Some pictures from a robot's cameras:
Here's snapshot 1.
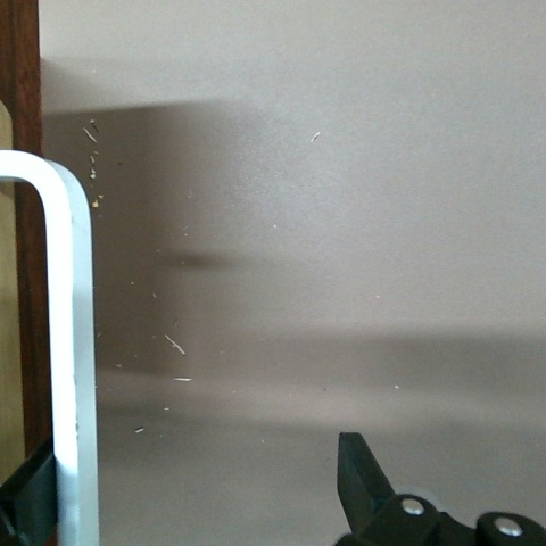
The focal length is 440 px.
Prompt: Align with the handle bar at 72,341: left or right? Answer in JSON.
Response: {"result": "left"}

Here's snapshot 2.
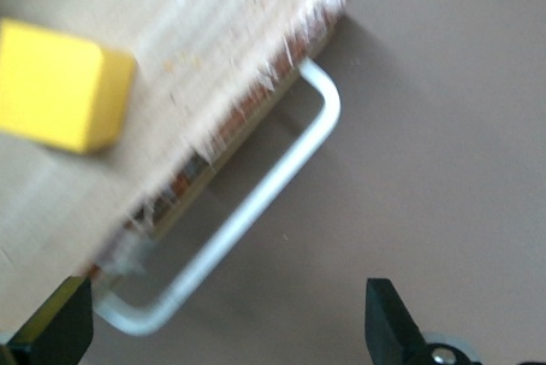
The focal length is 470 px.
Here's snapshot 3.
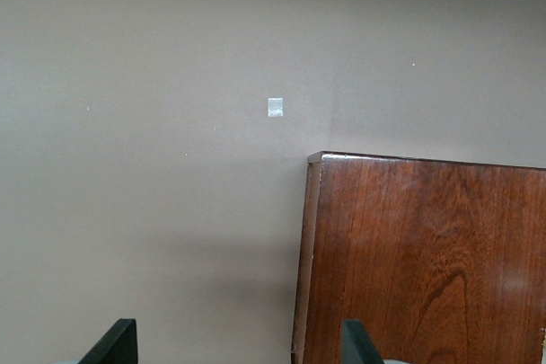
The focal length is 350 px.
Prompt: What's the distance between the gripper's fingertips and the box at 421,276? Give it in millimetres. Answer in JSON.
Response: {"result_mm": 273}

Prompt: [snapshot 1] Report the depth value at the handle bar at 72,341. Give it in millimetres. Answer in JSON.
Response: {"result_mm": 119}

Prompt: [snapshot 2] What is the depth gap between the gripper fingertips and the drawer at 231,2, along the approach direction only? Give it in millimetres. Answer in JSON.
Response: {"result_mm": 104}

